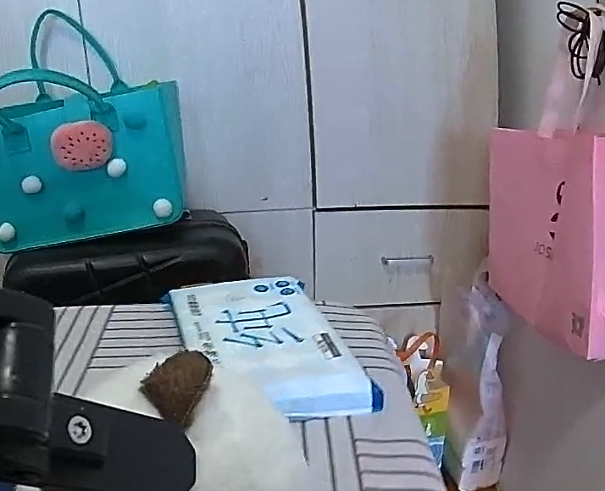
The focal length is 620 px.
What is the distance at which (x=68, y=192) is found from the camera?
834 millimetres

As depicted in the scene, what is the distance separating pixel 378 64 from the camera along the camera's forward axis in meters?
1.041

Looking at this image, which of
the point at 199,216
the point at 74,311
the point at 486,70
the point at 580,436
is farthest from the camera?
the point at 486,70

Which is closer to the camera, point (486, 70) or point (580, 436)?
point (580, 436)

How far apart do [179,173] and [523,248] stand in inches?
19.52

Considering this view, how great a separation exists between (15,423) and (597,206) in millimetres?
714

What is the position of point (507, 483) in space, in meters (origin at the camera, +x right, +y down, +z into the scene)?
(0.403, 0.414, 1.086)

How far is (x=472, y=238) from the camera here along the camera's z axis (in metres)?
1.168

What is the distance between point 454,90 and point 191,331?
35.34 inches

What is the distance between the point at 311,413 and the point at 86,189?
666 millimetres

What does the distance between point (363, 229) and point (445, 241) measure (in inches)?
6.36

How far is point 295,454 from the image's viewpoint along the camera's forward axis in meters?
0.150

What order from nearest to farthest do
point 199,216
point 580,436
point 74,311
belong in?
point 74,311 → point 580,436 → point 199,216

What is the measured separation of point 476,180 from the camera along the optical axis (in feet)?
3.721

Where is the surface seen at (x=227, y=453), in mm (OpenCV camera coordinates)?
(-17, 48, 140)

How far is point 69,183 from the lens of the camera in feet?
2.724

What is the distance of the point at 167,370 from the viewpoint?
0.141m

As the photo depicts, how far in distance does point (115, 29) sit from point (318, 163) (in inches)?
15.59

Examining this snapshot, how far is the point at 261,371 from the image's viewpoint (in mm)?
272

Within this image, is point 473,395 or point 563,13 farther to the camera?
point 473,395

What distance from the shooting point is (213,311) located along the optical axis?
0.327m

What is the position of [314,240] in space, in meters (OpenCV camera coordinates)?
(0.022, -0.009, 1.118)
